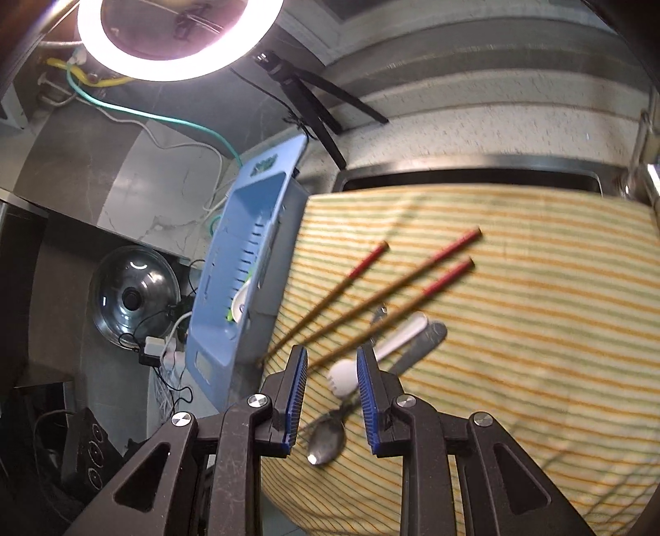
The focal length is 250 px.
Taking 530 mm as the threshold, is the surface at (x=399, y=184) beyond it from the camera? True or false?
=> False.
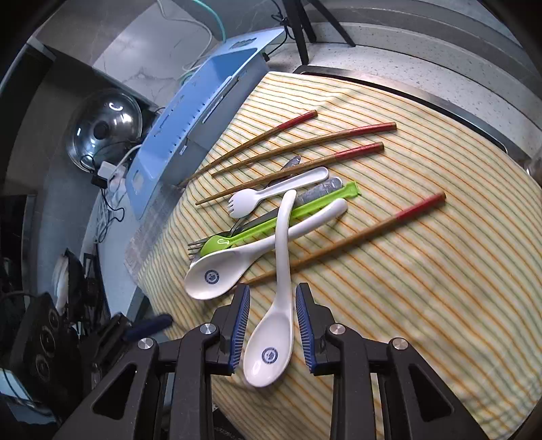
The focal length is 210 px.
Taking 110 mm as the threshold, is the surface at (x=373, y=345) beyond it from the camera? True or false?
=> False.
